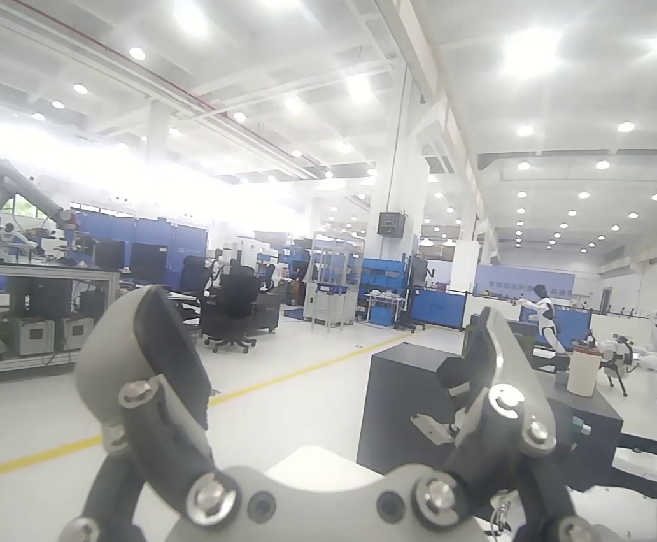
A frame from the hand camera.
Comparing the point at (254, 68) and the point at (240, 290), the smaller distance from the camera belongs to the point at (240, 290).
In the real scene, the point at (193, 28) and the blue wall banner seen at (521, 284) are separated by 800 centimeters, point to point.
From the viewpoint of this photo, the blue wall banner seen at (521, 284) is 650 centimeters away.
